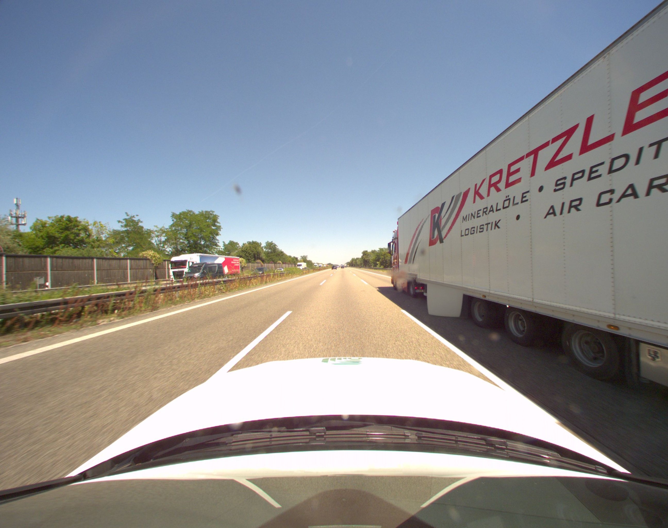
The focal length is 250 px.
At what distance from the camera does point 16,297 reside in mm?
5907

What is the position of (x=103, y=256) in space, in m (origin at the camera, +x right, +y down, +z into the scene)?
(-28.21, -0.73, 30.01)

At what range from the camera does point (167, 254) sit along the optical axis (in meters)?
52.1

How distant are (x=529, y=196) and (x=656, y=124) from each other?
1659 mm

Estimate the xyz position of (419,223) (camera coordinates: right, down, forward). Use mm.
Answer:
(3195, -1497, 9836)

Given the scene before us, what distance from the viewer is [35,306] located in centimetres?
612

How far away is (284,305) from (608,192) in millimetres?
8529

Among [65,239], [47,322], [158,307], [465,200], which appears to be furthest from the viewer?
[65,239]

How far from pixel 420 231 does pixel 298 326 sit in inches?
246

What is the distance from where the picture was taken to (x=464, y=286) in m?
6.36

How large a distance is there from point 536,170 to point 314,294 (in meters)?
10.3

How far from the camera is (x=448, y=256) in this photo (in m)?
7.21

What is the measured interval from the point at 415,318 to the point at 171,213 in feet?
194

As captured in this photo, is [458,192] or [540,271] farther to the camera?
[458,192]

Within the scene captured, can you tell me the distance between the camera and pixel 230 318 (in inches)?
283

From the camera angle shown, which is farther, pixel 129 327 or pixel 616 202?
pixel 129 327

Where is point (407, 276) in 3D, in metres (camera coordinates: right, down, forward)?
(3.51, 0.70, 12.68)

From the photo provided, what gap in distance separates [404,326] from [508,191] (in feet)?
11.4

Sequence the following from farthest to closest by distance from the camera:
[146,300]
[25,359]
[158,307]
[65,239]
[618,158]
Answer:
[65,239]
[146,300]
[158,307]
[25,359]
[618,158]

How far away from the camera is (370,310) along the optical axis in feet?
26.8

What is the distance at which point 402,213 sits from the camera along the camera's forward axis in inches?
492

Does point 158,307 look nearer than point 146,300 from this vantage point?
Yes

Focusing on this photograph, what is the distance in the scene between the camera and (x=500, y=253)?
486 centimetres
